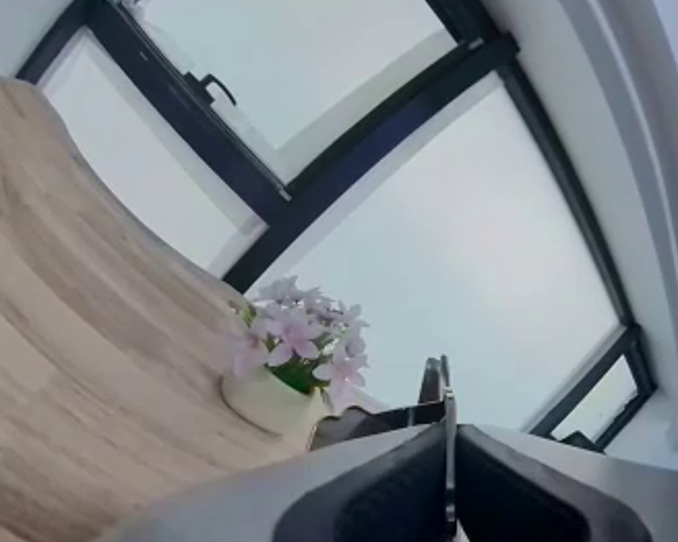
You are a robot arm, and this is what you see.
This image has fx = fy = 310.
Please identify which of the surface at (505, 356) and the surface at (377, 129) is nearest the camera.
the surface at (377, 129)
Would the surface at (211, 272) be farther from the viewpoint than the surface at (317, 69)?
yep
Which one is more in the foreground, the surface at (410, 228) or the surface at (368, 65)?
the surface at (368, 65)
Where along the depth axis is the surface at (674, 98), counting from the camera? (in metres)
around 0.514 metres
